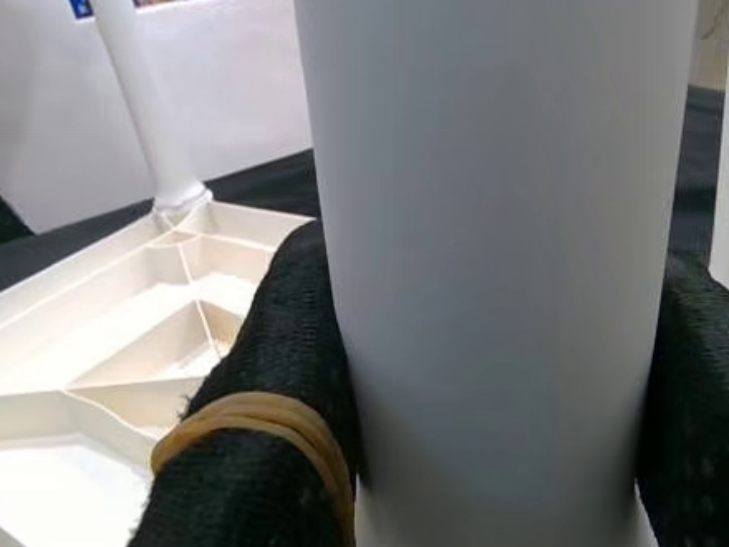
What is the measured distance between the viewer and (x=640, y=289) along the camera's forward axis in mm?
61

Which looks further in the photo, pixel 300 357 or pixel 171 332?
pixel 171 332

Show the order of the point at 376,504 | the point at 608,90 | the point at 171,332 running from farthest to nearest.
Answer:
the point at 171,332, the point at 376,504, the point at 608,90

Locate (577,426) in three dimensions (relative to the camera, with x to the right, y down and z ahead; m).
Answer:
(0.021, 0.015, 0.065)

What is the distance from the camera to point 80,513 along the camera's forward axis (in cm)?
32.7

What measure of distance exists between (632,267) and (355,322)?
0.03 meters

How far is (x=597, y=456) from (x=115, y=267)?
20.51 inches

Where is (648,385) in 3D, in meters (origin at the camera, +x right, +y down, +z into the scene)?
(0.030, 0.012, 0.070)

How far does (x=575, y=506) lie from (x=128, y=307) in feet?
1.56

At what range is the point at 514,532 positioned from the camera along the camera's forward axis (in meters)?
0.07

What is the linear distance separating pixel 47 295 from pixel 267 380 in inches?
19.53

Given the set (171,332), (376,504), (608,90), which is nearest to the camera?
(608,90)

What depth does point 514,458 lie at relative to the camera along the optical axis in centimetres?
6.6

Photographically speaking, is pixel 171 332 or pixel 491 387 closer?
pixel 491 387

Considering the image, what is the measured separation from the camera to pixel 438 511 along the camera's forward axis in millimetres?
72

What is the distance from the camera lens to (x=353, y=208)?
0.200ft

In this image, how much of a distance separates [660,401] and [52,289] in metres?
0.51

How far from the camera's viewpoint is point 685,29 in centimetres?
5.6

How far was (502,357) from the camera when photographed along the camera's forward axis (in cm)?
6.0

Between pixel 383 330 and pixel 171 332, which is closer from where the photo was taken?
pixel 383 330

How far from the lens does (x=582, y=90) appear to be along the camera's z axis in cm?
5.3

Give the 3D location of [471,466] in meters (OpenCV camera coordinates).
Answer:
(0.011, 0.019, 0.067)

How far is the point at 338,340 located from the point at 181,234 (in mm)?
554
